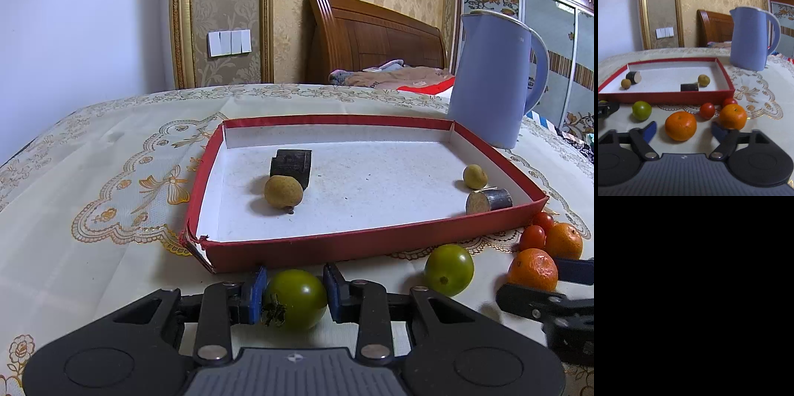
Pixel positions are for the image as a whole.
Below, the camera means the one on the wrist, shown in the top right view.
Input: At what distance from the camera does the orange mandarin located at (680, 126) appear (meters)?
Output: Depth: 0.139 meters.
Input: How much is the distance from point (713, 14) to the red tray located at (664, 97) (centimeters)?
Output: roughly 138.1 centimeters
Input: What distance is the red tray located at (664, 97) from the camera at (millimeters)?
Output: About 198 millimeters from the camera.
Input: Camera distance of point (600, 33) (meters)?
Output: Maybe 0.591 meters.
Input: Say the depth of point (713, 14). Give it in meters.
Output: Approximately 1.086 meters.
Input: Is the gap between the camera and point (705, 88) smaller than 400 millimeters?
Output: yes
